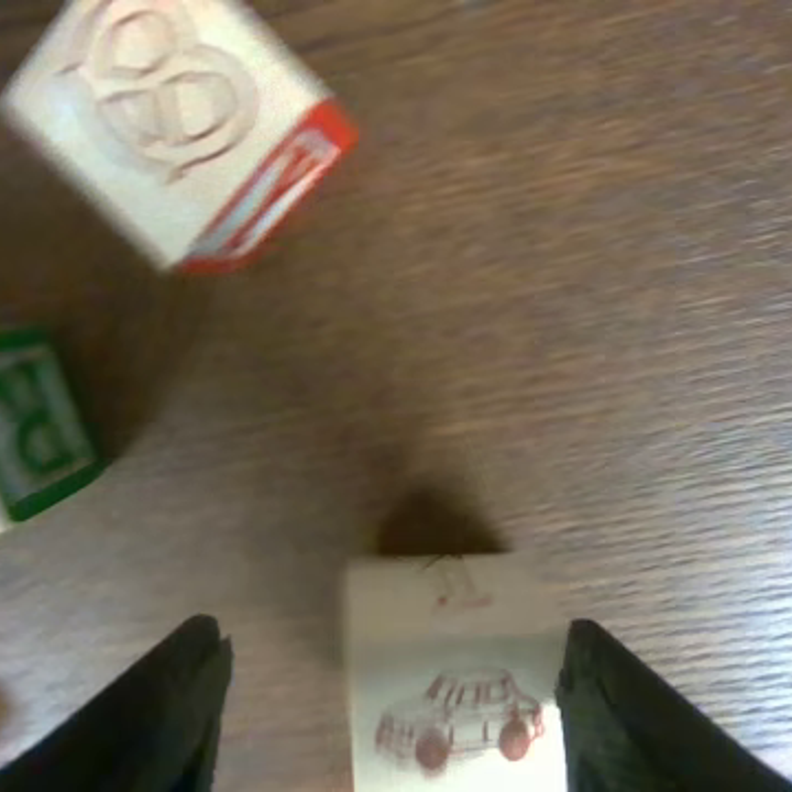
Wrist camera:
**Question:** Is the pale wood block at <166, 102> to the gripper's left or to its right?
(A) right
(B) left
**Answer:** (B)

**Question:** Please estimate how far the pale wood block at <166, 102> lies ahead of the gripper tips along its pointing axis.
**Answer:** 0.026 m.

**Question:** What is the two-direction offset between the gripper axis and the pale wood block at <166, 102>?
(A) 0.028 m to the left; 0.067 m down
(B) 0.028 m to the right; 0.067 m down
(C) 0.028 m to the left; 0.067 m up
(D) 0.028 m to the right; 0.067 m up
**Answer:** (C)

